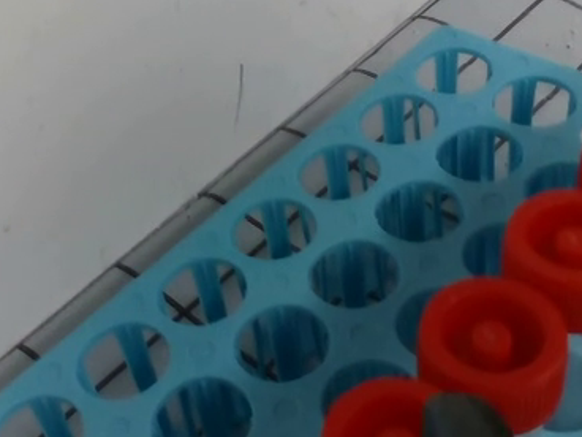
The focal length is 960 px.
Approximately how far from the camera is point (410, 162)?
1.045ft

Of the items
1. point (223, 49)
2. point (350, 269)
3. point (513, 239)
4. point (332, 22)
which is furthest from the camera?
point (332, 22)

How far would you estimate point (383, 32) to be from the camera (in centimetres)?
46.8

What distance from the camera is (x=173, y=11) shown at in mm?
356

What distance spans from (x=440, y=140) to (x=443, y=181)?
21mm

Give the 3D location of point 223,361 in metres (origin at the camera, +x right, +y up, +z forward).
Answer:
(-0.019, -0.040, 0.269)

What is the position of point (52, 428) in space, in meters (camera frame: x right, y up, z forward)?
(-0.068, -0.060, 0.274)

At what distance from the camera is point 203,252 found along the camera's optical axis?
1.003 feet

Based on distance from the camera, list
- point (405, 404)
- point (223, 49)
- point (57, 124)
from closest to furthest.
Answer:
point (405, 404) < point (57, 124) < point (223, 49)

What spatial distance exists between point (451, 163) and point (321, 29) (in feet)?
0.409

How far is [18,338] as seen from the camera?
0.366 meters

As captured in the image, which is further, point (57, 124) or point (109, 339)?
point (57, 124)

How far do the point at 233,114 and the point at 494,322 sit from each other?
0.755 ft

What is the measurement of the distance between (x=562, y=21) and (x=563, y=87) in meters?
0.140

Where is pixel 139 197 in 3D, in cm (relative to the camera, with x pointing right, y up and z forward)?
(-6.1, 0.9, 38.5)

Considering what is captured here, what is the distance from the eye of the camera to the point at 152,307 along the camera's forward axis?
0.290 metres

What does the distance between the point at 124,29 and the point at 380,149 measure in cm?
10.1

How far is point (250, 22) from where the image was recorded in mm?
392

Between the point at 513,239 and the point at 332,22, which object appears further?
the point at 332,22

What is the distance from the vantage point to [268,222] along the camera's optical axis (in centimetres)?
32.1

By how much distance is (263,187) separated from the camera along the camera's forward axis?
32.7cm

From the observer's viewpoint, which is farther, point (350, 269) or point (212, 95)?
point (212, 95)

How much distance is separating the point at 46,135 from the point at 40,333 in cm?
8.3
